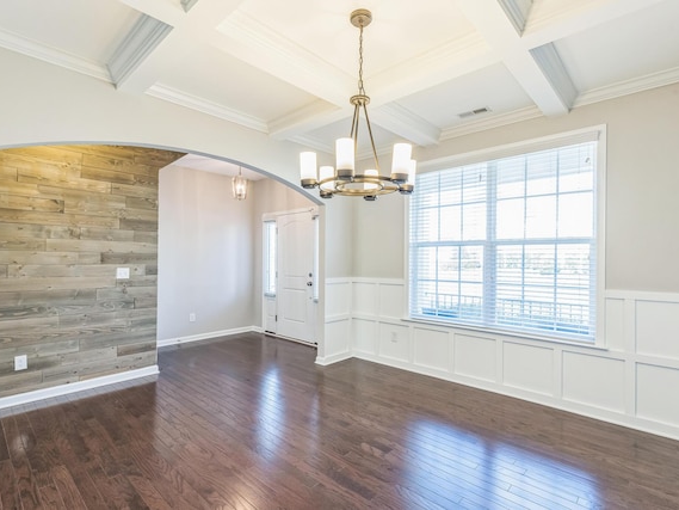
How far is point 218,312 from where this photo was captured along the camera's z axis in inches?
244

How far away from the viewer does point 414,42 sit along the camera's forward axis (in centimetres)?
248

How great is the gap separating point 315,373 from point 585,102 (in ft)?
12.7

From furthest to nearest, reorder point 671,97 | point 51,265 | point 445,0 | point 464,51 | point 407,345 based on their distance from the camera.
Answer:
point 407,345, point 51,265, point 671,97, point 464,51, point 445,0

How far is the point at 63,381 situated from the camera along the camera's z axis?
363cm

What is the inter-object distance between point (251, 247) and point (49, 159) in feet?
11.5

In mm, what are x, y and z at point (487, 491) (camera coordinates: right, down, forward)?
(895, 1432, 2218)

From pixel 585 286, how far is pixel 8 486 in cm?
451

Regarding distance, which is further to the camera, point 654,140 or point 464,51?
point 654,140

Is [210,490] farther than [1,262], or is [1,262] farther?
[1,262]

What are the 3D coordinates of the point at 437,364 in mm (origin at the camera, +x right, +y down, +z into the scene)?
(1139, 1281, 4260)

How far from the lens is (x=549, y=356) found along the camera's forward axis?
11.5 feet

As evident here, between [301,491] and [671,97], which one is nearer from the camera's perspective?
[301,491]

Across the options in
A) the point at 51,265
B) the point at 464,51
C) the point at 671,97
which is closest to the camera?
the point at 464,51

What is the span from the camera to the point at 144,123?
2.98 m

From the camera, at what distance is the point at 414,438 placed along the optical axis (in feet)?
9.25

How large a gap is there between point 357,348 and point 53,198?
3.92 meters

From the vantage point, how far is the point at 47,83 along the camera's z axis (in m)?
2.52

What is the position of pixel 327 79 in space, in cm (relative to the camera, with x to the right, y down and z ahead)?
(-9, -135, 280)

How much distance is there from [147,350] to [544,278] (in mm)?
4388

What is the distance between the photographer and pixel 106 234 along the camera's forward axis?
13.0 ft

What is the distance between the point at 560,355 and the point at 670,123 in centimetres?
211

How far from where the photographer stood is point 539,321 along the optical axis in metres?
3.57
